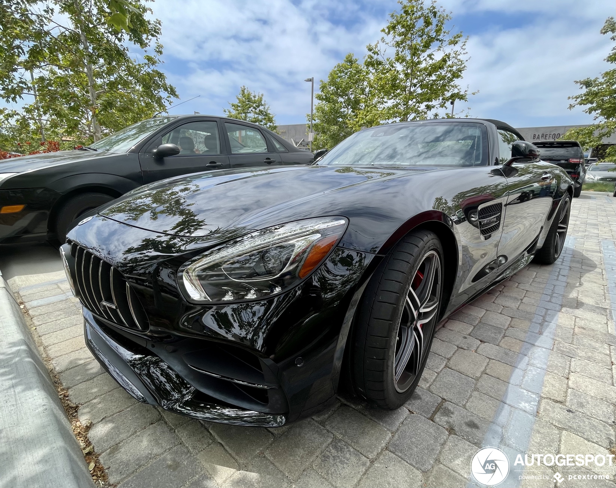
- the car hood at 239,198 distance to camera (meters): 1.85
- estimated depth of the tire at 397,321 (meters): 1.59
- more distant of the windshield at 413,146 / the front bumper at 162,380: windshield
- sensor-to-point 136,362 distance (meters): 1.58
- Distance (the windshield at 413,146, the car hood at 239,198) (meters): 1.59
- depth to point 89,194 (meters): 3.76
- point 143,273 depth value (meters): 1.48
